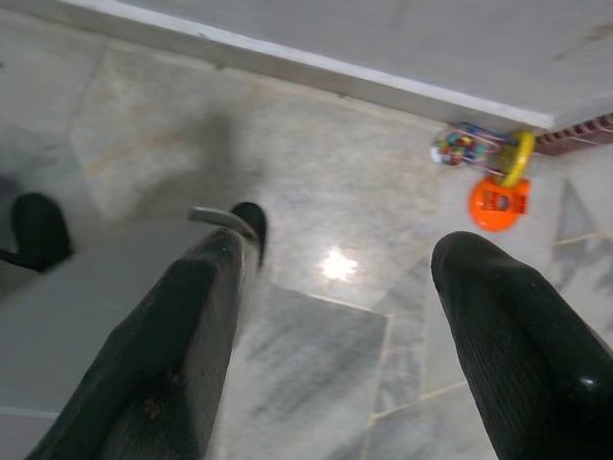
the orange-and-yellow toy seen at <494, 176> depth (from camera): 62.5cm
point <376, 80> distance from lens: 54.7cm
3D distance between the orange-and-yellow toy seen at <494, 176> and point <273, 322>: 42.8cm
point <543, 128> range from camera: 56.3cm
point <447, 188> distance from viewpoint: 63.8cm
